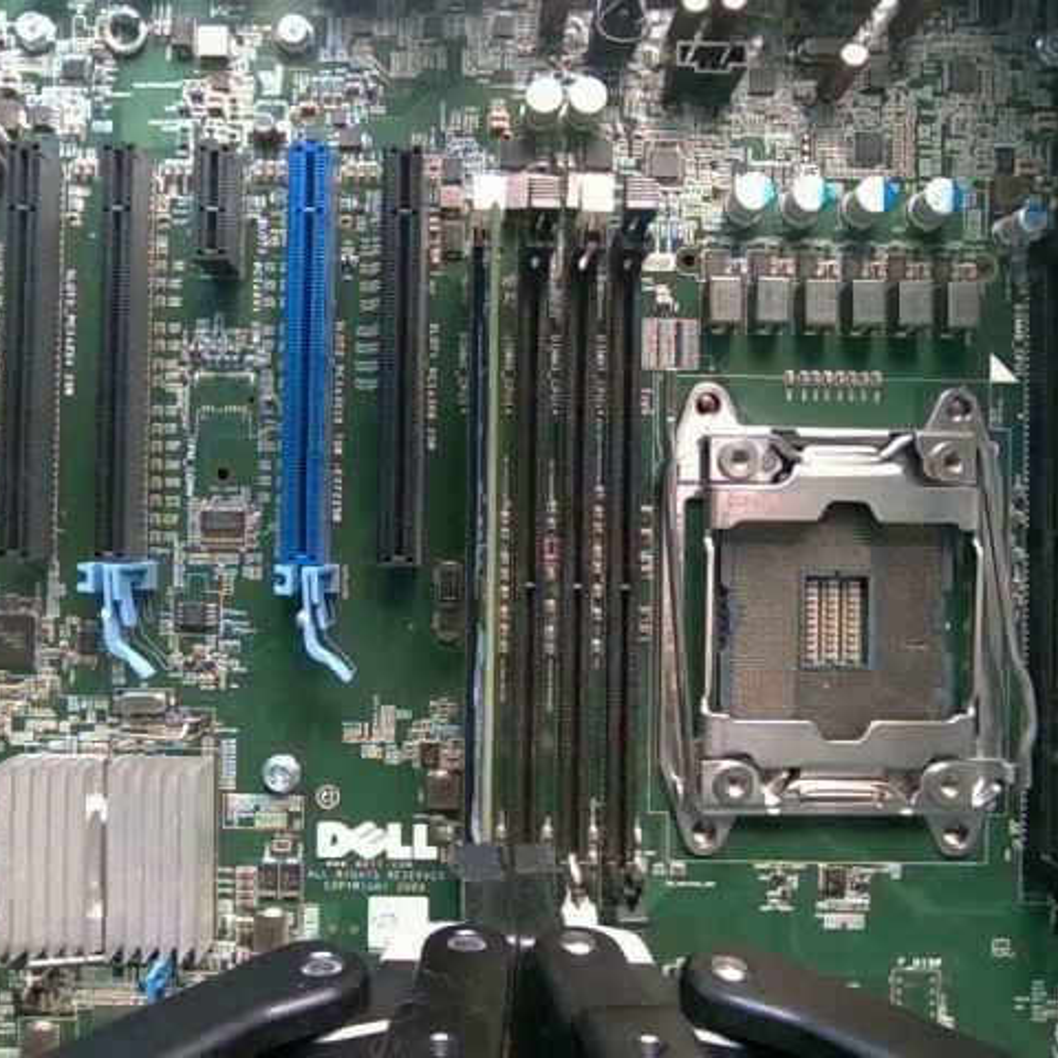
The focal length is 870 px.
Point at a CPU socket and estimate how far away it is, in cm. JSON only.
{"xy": [840, 620], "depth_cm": 19.1}
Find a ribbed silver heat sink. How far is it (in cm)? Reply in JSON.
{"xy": [102, 847], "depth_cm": 18.5}
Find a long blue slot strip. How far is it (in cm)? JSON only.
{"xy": [305, 331], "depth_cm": 18.8}
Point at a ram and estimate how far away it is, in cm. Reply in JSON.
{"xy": [481, 554], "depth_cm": 18.9}
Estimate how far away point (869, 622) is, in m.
0.19
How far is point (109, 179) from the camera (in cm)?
18.5
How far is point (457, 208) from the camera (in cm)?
19.2
